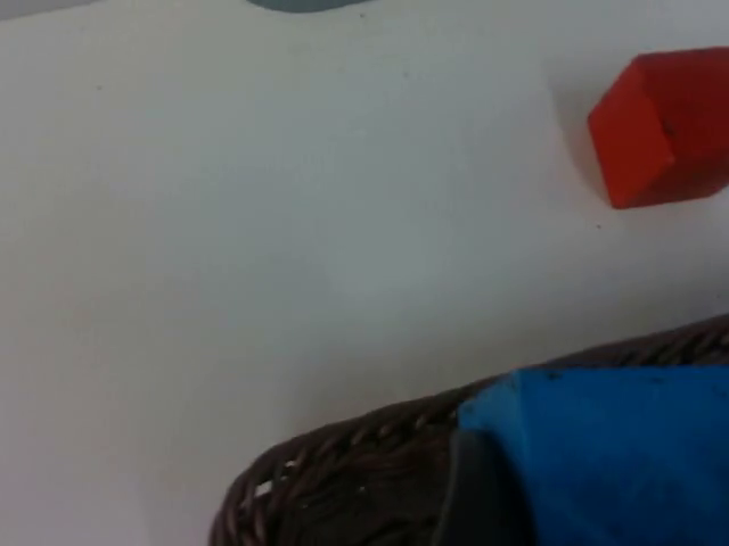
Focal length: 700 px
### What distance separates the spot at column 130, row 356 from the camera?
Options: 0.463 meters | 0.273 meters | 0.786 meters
0.273 meters

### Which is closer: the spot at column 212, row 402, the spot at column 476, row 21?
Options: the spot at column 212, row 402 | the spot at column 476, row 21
the spot at column 212, row 402

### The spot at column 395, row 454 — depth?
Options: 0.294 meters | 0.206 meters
0.206 meters

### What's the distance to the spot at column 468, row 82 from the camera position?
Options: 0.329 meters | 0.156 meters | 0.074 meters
0.329 meters

